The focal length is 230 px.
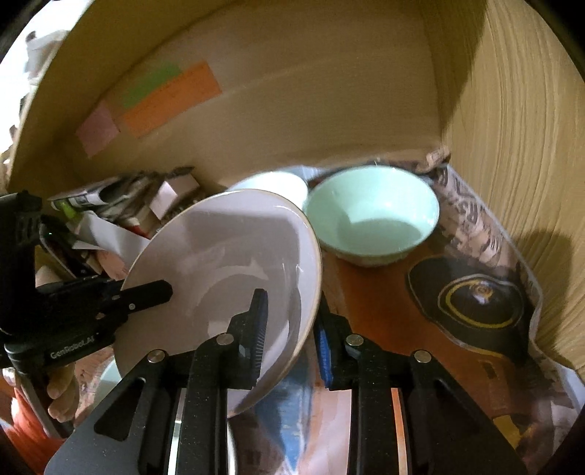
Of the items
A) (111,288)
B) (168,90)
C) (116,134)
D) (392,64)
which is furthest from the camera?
(116,134)

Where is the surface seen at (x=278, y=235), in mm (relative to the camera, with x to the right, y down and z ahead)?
(-6, -4, 152)

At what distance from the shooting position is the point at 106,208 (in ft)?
1.025

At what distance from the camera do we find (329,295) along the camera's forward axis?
216mm

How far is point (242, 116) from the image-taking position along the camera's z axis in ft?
0.998

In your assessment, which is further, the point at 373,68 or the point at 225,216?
the point at 373,68

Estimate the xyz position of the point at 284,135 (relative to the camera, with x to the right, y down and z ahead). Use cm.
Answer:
(-0.3, -16.5, 32.0)

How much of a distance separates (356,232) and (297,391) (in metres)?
0.187

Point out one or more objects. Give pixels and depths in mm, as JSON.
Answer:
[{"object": "mint bowl", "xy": [373, 216], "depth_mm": 269}]

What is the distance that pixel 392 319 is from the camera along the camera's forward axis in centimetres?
17.4

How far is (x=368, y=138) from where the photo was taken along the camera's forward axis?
301mm

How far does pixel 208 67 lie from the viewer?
245 millimetres

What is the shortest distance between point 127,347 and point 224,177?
332mm

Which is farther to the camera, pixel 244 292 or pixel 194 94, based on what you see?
pixel 194 94

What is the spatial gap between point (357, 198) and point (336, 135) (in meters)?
0.111

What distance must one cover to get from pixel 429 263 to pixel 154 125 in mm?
467

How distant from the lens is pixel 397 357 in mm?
71

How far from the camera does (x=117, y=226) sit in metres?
0.323
